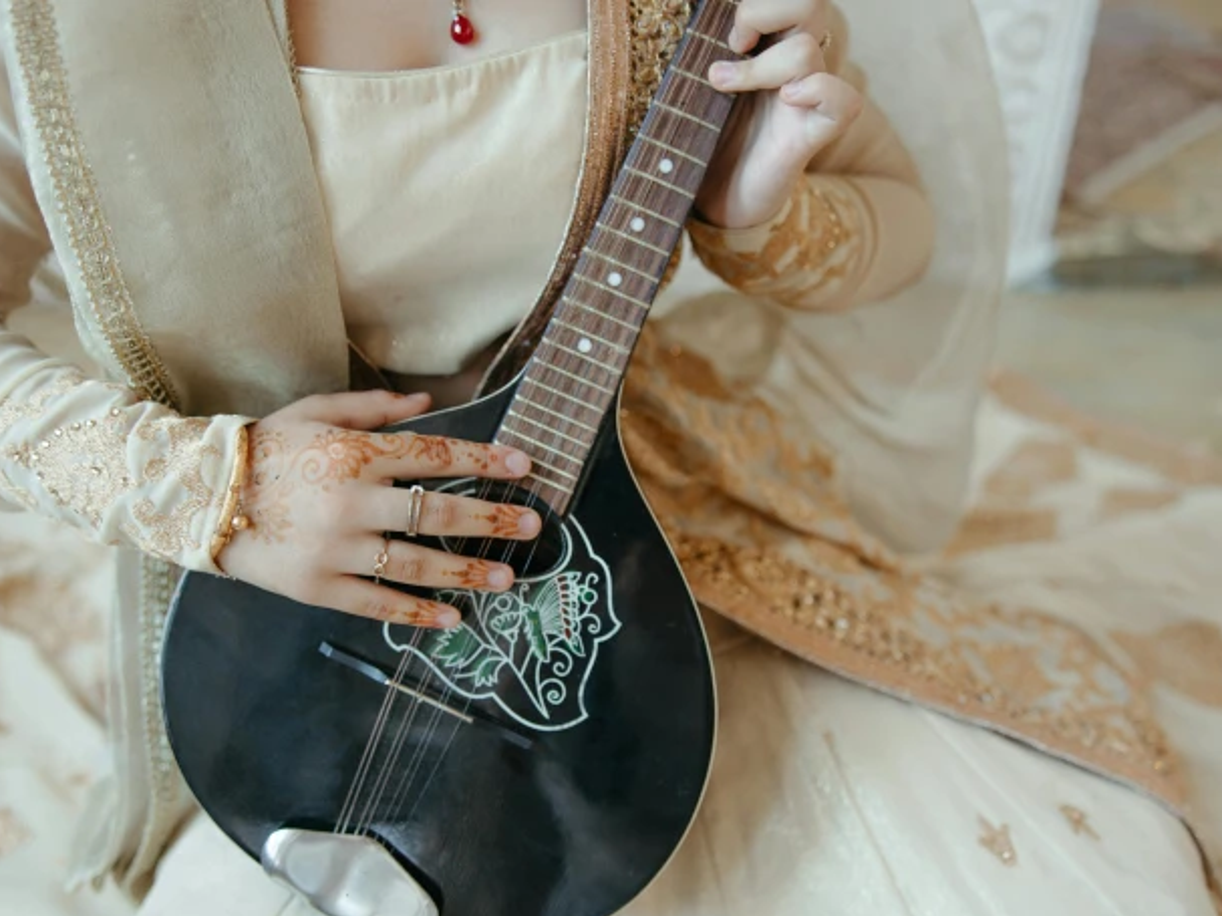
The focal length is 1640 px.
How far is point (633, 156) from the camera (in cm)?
77.1
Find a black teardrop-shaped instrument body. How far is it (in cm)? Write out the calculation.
Position in the image: (520, 739)
Edges: (170, 731), (713, 707)
Apparent span = √((713 - 170)² + (731 - 707)²) = 544 px
Real span ≈ 25.5 cm
Depth = focal length × real span / apparent span = 1640 × 25.5 / 544 = 76.9 cm
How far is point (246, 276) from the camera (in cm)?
75.8
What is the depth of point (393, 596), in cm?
74.6
